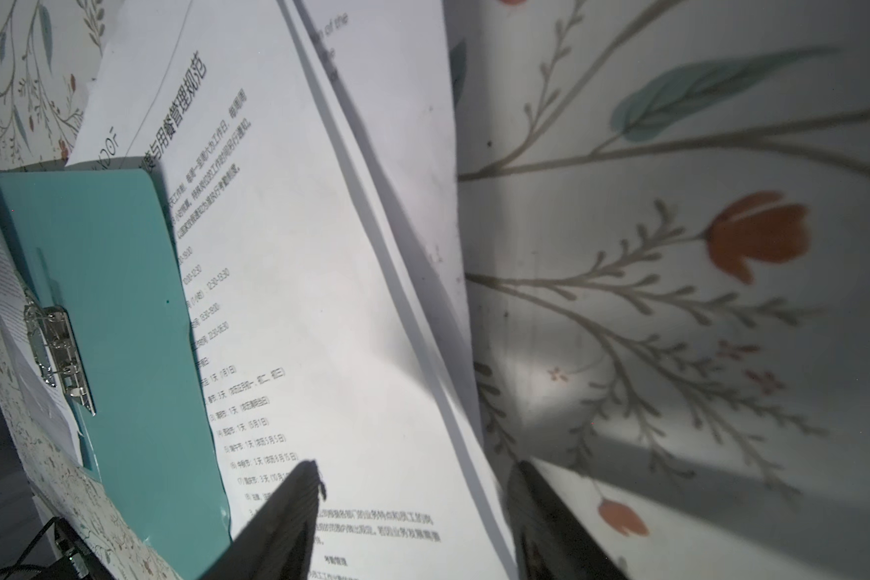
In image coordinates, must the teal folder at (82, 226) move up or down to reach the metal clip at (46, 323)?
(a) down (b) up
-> (a) down
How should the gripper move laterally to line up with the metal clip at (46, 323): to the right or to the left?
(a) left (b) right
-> (a) left
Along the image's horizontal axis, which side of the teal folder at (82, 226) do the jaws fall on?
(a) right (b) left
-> (a) right
